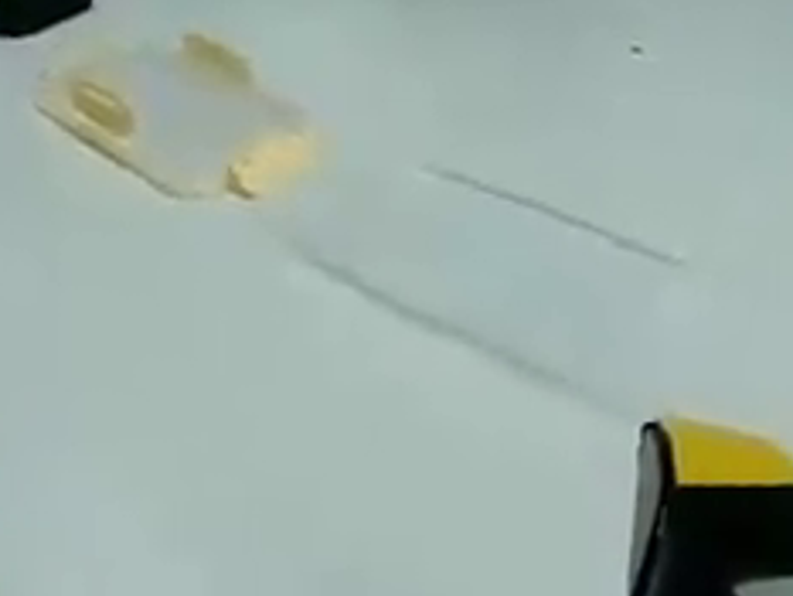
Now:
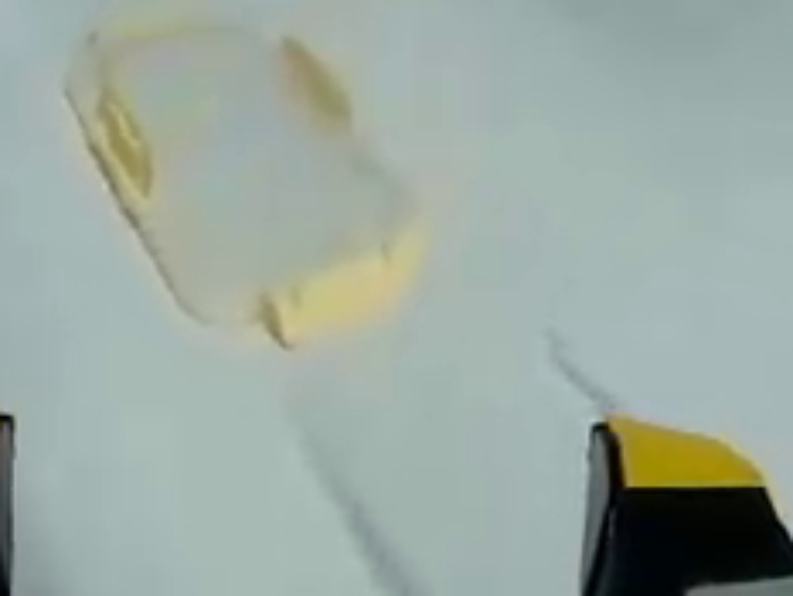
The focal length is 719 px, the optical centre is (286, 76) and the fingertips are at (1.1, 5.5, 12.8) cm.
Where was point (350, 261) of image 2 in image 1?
[281, 141]
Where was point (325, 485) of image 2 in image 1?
[309, 262]
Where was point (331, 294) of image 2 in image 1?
[273, 159]
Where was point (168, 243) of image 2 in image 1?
[150, 164]
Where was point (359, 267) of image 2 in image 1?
[286, 140]
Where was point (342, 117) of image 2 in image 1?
[244, 76]
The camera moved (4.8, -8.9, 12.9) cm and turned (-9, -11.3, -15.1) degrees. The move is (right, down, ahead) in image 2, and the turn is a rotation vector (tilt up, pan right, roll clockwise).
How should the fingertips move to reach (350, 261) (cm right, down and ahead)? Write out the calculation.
Same point in image 1: (281, 141)
Lens distortion: small
With the camera's turn undone = (281, 141) rotated by (9, 11.3, 15.1) degrees = (421, 44)
Shift in y = 44 - 261 = -217 px
Pixels from centre = 44 - 76 = -32 px
Depth = (focal length * move down - pixels from centre * move ahead) / shift = (719 * (-8.9) - (-32) * 12.9) / (-217) = (-6399.1 - (-412.8)) / (-217) = -5986.3 / (-217) = 27.6 cm
Right of the camera ≈ 2.5 cm
Down from the camera ≈ 7.3 cm
Offset = (right, down, depth) - fingertips = (2.5, 7.3, 27.6) - (1.1, 5.5, 12.8) = (1.4, 1.8, 14.8) cm
Between the fingers? no
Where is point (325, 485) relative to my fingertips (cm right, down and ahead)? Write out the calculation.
Same point in image 1: (309, 262)
Lens distortion: too large to triangulate
Depth by eye ≈ 20.4 cm
Right of the camera ≈ 1.2 cm
Down from the camera ≈ 13.1 cm
Offset = (right, down, depth) - fingertips = (1.2, 13.1, 20.4) - (1.1, 5.5, 12.8) = (0.1, 7.6, 7.6) cm
Between the fingers? no
